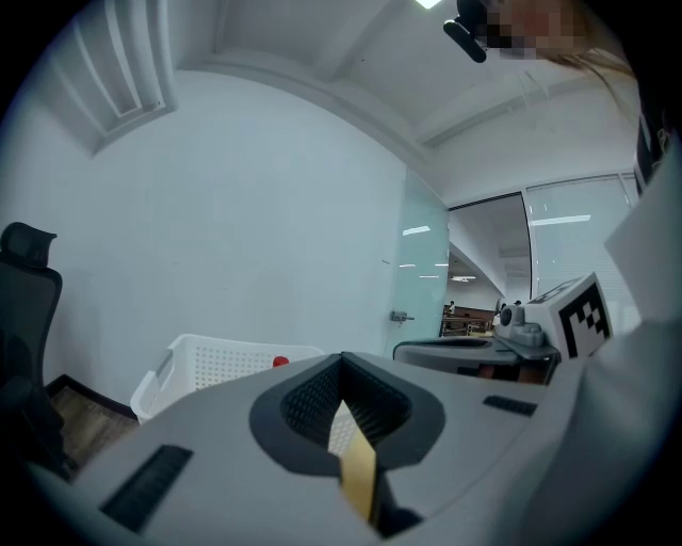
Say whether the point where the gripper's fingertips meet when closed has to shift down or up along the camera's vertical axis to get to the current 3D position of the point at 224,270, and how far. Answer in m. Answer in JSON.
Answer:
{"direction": "up", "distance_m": 0.068}

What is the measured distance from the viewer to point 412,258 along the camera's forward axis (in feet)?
4.640

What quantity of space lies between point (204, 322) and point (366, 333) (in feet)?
3.510

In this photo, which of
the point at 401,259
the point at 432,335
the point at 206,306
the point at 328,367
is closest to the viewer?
the point at 328,367

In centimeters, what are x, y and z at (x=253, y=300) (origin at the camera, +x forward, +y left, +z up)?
(80.4, 48.3, -14.8)

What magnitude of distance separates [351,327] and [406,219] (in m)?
1.072

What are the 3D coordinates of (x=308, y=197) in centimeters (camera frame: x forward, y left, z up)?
(96.2, 21.3, 48.4)

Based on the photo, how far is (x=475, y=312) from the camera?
5.650m

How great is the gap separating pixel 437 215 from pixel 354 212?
1.145 meters

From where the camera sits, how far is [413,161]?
5.991ft

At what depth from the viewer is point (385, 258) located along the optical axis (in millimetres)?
1289

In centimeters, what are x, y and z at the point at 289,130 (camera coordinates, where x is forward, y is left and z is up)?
(87.2, 36.6, 99.8)

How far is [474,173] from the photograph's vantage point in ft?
4.899

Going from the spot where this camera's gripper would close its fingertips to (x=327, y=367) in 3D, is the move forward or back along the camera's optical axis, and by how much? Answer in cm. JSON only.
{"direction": "back", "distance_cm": 2.5}

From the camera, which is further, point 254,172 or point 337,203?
point 337,203

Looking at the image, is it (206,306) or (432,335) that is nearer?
(206,306)

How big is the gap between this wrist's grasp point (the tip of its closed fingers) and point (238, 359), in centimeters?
38.8

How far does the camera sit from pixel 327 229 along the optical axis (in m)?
1.032

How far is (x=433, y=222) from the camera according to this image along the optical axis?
1.587m

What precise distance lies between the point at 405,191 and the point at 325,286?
1.182 m

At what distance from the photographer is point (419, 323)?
143.8cm

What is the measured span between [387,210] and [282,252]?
3.075 ft

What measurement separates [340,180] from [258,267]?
0.825m

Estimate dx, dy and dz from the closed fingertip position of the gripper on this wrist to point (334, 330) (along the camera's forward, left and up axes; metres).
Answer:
(0.946, 0.060, -0.335)

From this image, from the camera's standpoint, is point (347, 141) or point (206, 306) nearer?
point (206, 306)

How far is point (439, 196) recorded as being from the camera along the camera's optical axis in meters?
1.687

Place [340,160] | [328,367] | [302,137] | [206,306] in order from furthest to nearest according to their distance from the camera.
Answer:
1. [340,160]
2. [302,137]
3. [206,306]
4. [328,367]
